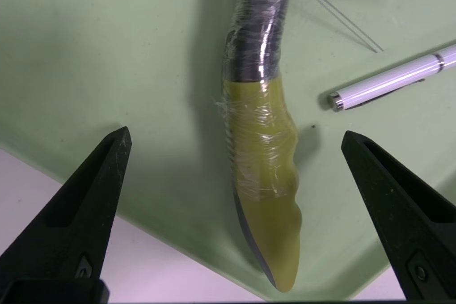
The estimated width of the green handle near <265, 165> is 2.6cm.
The camera sees the green handle near <265, 165> at a depth of 11.2cm.
